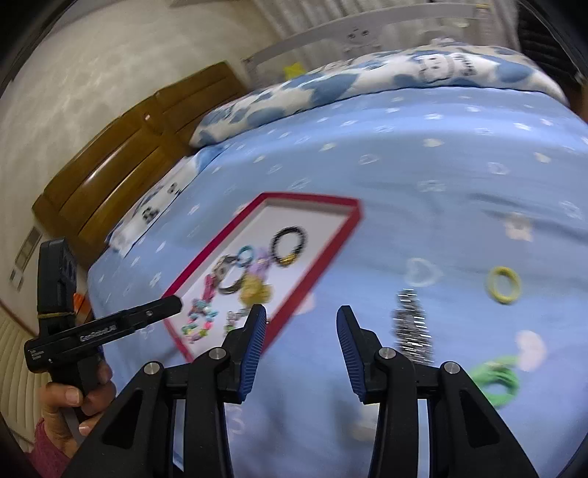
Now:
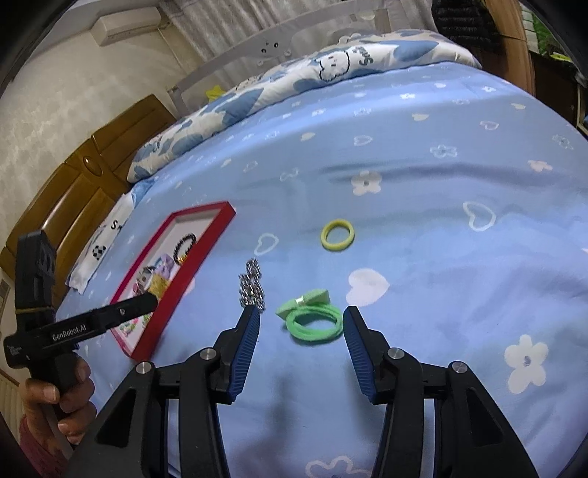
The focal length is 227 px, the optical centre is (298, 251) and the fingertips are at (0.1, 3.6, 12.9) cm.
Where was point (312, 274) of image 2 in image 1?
[482, 326]
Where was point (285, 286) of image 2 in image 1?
[456, 337]
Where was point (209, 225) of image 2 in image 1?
[339, 226]
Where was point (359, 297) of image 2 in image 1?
[528, 362]
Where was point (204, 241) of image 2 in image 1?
[331, 246]
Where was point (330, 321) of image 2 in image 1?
[504, 385]
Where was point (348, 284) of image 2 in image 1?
[518, 346]
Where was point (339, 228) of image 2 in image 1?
[505, 277]
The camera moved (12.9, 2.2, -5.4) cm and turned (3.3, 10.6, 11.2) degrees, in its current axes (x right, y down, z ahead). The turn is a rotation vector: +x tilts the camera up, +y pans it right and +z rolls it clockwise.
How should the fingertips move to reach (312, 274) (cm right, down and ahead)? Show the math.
In image 1: (482, 326)
Lens distortion: too large to triangulate
Estimated depth ≈ 21.9 cm
Right of the camera = (x - centre x) * depth / focal length = (312 - 298) * 21.9 / 227 = 1.4 cm
Down from the camera = (y - centre y) * depth / focal length = (274 - 251) * 21.9 / 227 = 2.2 cm
From the fingertips = (right, down, depth) - fingertips = (1.4, 2.2, 21.9) - (0.1, 3.6, 12.9) = (1.3, -1.4, 9.0) cm
Would closing now pinch that exact spot? no
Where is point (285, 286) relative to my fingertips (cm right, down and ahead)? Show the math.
In image 1: (456, 337)
Lens distortion: too large to triangulate
Estimated depth ≈ 22.2 cm
Right of the camera = (x - centre x) * depth / focal length = (285 - 298) * 22.2 / 227 = -1.3 cm
Down from the camera = (y - centre y) * depth / focal length = (286 - 251) * 22.2 / 227 = 3.4 cm
From the fingertips = (right, down, depth) - fingertips = (-1.3, 3.4, 22.2) - (0.1, 3.6, 12.9) = (-1.4, -0.2, 9.3) cm
Would closing now pinch that exact spot? no
